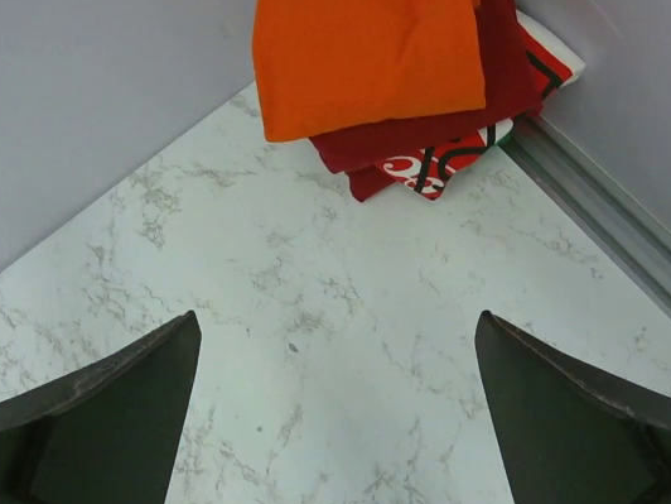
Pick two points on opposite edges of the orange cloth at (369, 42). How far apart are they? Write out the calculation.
Real size ~ 16.4 cm
Endpoints: (254, 49), (475, 36)
Size in the image = sqrt((475 - 254)**2 + (49 - 36)**2) = 221 px
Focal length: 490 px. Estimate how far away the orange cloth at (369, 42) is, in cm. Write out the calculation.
Depth = focal length * real size / size in the image = 490 * 16.4 / 221 = 36.4 cm
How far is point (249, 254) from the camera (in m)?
0.54
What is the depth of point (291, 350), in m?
0.48
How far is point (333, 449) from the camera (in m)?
0.43
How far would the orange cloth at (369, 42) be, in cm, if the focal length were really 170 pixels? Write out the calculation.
Depth = focal length * real size / size in the image = 170 * 16.4 / 221 = 12.6 cm
